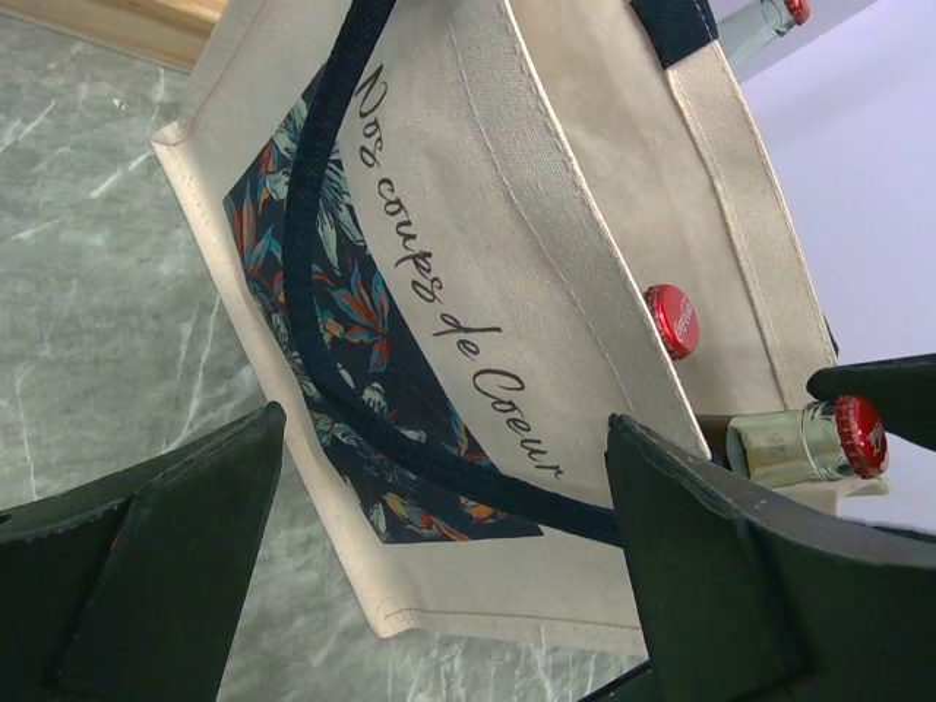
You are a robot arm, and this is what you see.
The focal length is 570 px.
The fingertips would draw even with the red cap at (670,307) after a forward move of 6 cm.
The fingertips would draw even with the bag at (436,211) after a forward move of 8 cm.
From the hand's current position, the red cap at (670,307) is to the right.
